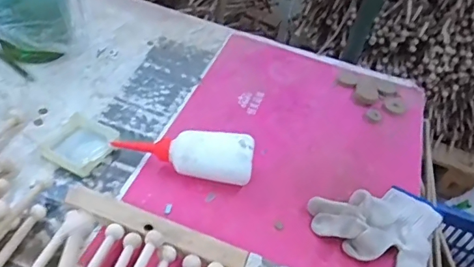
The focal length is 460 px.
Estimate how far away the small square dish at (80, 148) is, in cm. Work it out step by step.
Endpoints: (54, 132), (104, 158)
Actual size ~ 7.3 cm
Size in pixels = sqrt((104 - 54)**2 + (158 - 132)**2) = 56 px
Depth = focal length * actual size / size in pixels = 460 * 7.3 / 56 = 60.0 cm
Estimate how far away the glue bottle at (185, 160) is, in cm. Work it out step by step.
Endpoints: (110, 142), (252, 165)
Actual size ~ 17.9 cm
Size in pixels = sqrt((252 - 110)**2 + (165 - 142)**2) = 144 px
Depth = focal length * actual size / size in pixels = 460 * 17.9 / 144 = 57.2 cm
